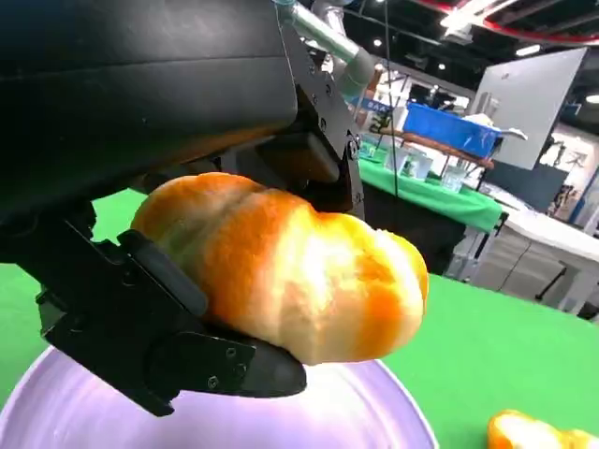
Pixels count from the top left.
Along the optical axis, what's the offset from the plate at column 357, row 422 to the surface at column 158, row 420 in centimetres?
-3.4
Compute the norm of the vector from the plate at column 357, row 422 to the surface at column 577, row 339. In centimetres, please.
39.5
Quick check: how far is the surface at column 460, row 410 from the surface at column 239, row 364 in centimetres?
22.9
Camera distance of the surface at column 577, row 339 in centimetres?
45.5
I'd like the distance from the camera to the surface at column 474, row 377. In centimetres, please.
30.2
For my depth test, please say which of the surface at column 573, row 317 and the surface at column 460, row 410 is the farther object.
surface at column 573, row 317
